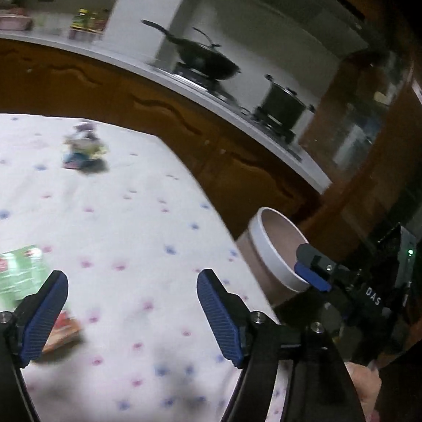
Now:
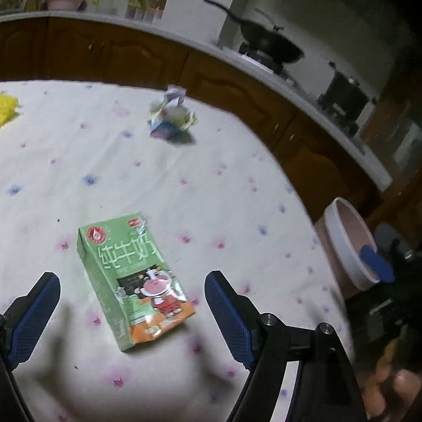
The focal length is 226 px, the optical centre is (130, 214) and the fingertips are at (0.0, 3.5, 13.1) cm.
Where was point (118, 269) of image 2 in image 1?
[16, 293]
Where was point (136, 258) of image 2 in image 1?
[31, 283]
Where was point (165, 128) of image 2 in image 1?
[77, 159]
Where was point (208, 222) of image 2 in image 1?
[110, 246]
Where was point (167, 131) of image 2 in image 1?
[79, 162]
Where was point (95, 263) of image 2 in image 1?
out of view
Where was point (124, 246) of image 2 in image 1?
[22, 273]
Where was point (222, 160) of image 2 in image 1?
[134, 185]
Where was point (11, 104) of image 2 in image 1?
out of view
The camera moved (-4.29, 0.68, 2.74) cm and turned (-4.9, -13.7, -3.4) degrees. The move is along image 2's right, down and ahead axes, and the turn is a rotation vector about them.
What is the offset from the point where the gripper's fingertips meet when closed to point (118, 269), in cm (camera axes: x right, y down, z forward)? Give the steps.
Match in image 1: (16, 293)
Lens distortion: too large to triangulate
Depth: about 13.9 cm
Right of the camera = (x - centre x) * depth / focal length = (118 - 130) * 13.9 / 226 = -0.7 cm
Down from the camera = (y - centre y) * depth / focal length = (269 - 214) * 13.9 / 226 = 3.4 cm
Offset = (right, down, depth) - fingertips = (-0.7, 3.4, 13.9) - (0.0, 3.5, 13.1) = (-0.7, -0.1, 0.8) cm
If I closed now, would that point be between the fingertips? maybe
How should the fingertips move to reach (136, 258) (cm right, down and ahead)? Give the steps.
Match in image 1: (31, 283)
Lens distortion: too large to triangulate
Depth: about 14.5 cm
Right of the camera = (x - centre x) * depth / focal length = (136 - 130) * 14.5 / 226 = 0.4 cm
Down from the camera = (y - centre y) * depth / focal length = (258 - 214) * 14.5 / 226 = 2.8 cm
Offset = (right, down, depth) - fingertips = (0.4, 2.8, 14.5) - (0.0, 3.5, 13.1) = (0.4, -0.7, 1.4) cm
If I closed now, would that point be between the fingertips? no
